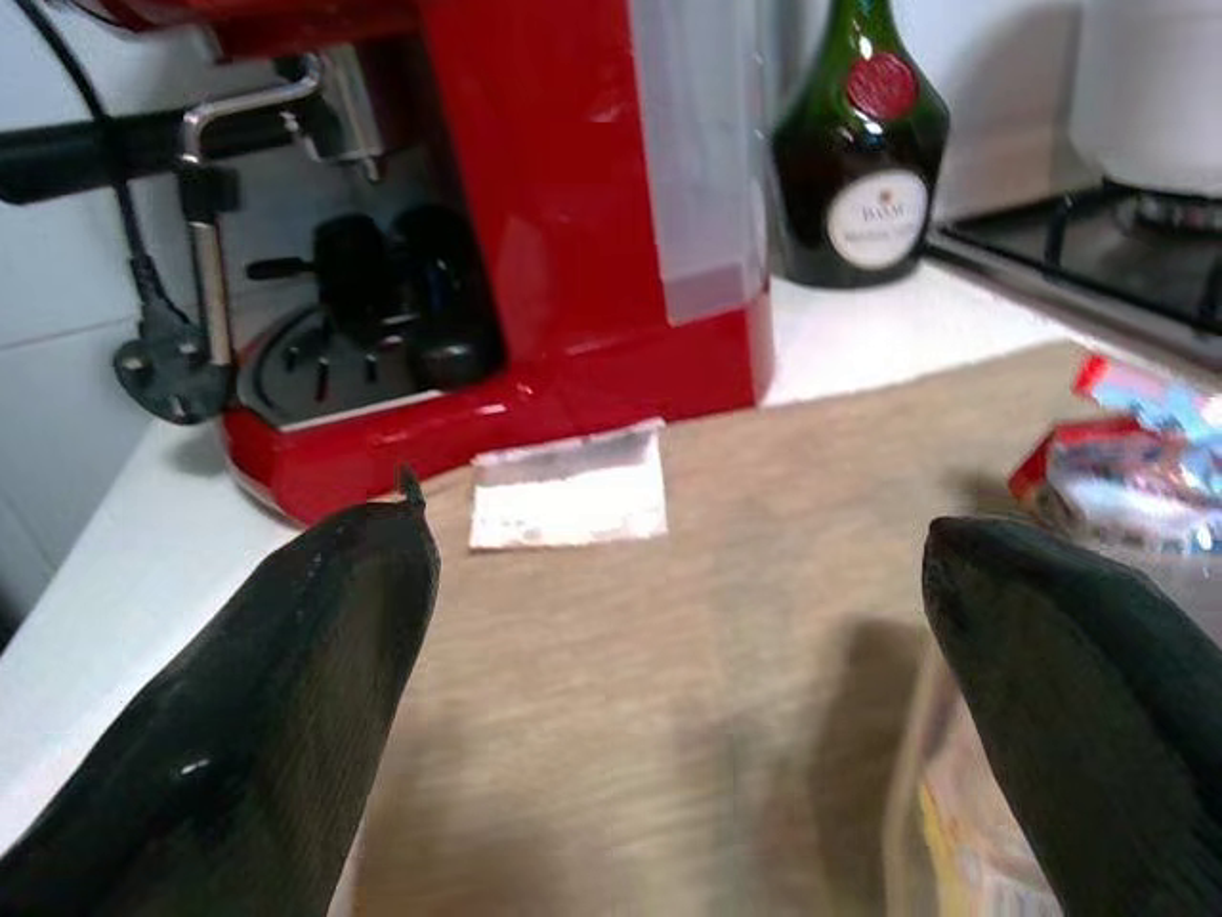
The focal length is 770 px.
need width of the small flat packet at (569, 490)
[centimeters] Roughly 7.4 centimeters
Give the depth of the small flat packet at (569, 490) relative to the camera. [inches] Roughly 11.8 inches
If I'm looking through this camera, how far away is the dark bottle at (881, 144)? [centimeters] Roughly 41.3 centimeters
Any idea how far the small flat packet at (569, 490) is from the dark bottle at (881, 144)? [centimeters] Roughly 27.0 centimeters
